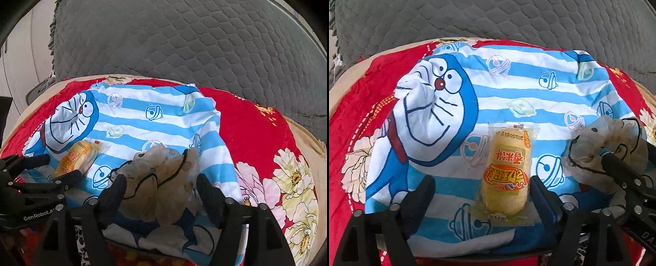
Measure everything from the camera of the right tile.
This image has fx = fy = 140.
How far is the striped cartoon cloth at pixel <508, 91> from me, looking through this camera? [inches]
Its depth is about 8.0 inches.
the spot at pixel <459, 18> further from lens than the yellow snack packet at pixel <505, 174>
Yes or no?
Yes.
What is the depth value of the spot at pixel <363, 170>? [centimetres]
That's 11.0 centimetres.
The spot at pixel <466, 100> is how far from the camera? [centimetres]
Roughly 19.1 centimetres from the viewpoint.
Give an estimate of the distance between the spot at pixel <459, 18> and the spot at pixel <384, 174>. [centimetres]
~43.1 centimetres
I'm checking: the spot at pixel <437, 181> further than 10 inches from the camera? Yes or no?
No.
